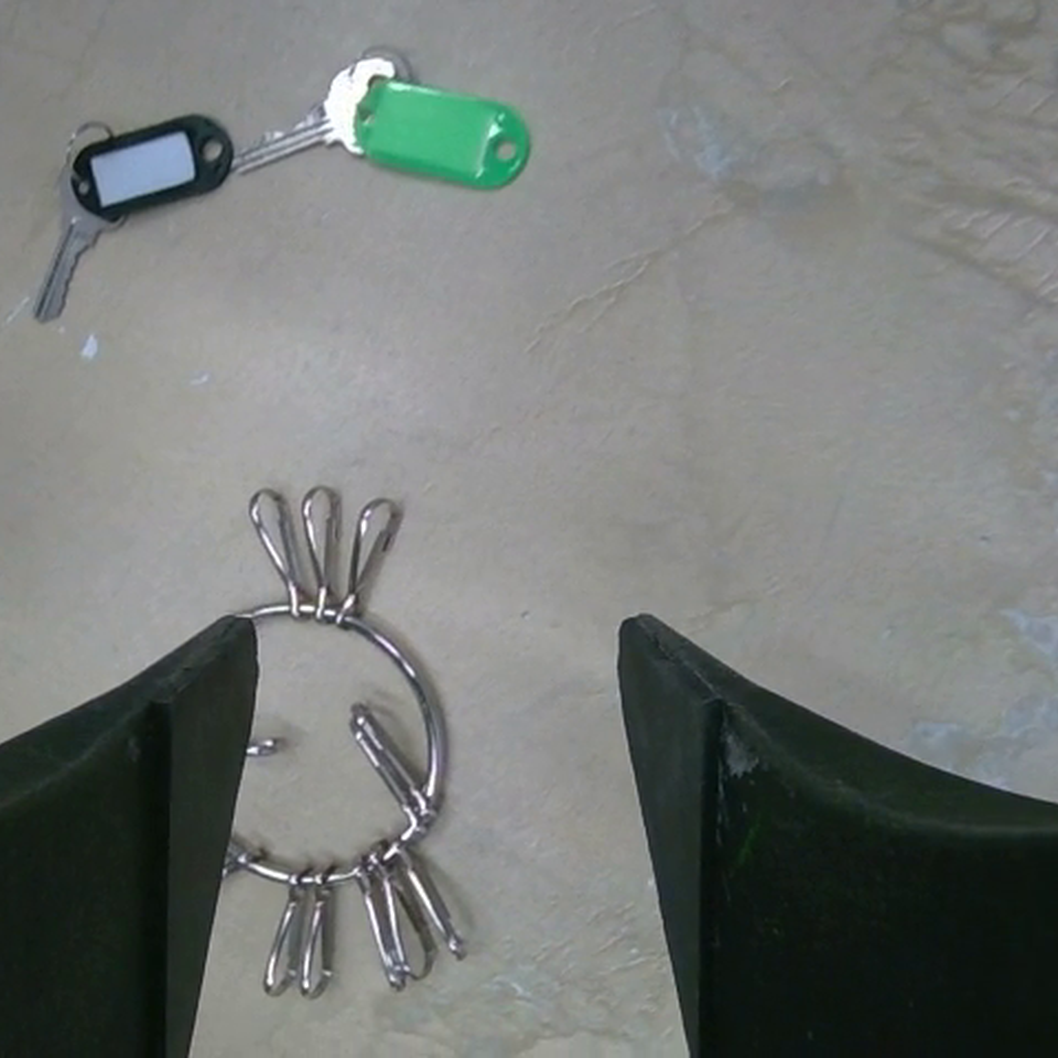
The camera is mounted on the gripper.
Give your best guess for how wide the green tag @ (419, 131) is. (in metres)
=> 0.022
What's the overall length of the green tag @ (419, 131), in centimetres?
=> 4.8
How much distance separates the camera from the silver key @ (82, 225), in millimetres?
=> 257
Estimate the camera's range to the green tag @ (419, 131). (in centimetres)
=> 23.4
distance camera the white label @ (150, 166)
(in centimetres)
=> 24.9
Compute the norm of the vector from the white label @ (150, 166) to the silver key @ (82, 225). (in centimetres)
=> 2.8
